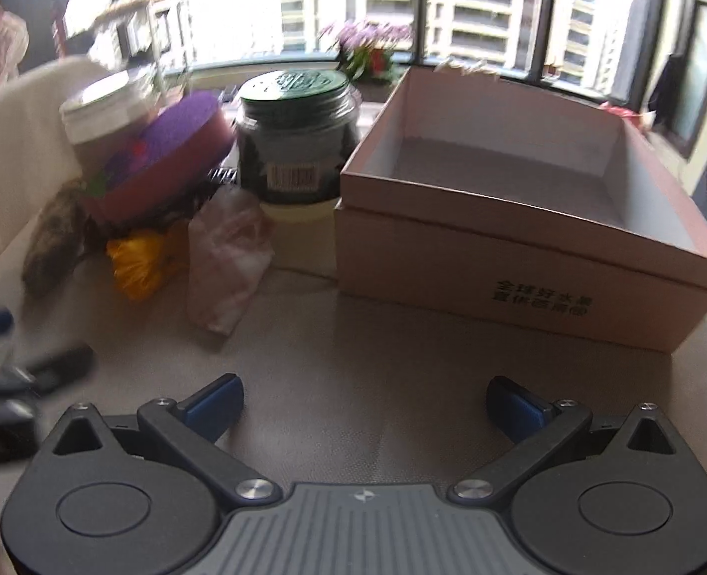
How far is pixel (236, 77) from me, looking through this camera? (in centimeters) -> roughly 195.5 centimeters
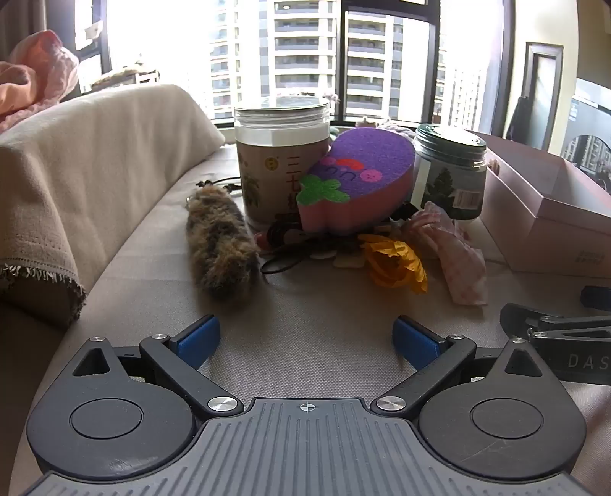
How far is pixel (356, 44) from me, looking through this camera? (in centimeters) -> roughly 175.0 centimeters
